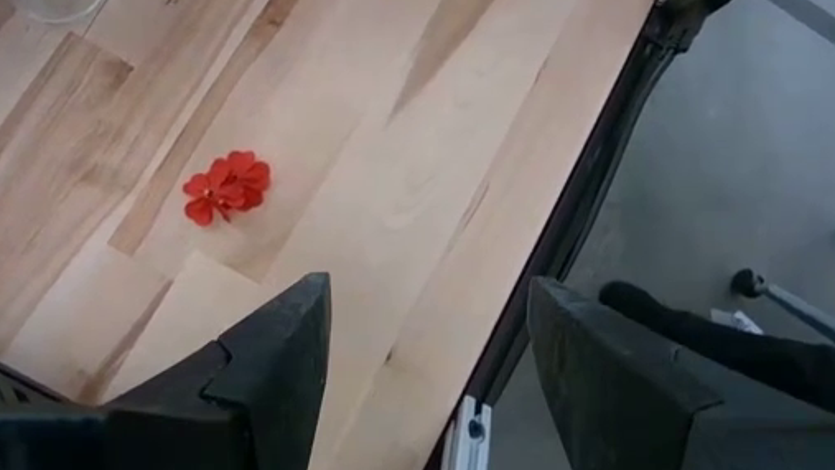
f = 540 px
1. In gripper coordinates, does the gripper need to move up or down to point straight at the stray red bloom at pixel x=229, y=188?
Move the gripper down.
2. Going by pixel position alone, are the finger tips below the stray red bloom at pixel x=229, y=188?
Yes.
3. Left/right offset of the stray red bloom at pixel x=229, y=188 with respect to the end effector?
Something like 4.1 inches left.
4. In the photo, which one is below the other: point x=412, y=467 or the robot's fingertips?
In the photo, point x=412, y=467 is below the robot's fingertips.
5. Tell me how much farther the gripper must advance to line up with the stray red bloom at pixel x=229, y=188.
The stray red bloom at pixel x=229, y=188: 8.0 inches.
